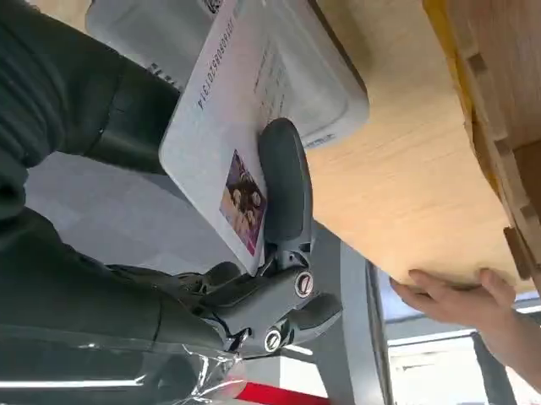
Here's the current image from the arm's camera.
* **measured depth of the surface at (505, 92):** 0.149 m
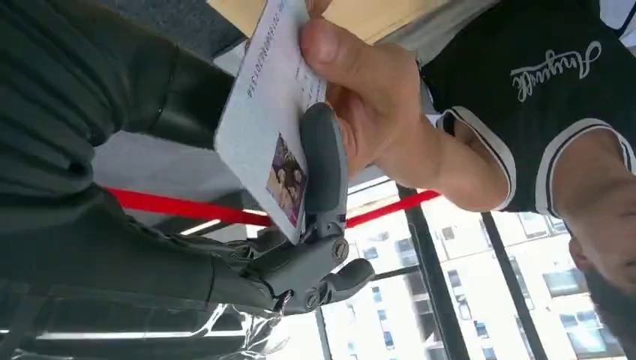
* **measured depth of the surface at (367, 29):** 0.550 m
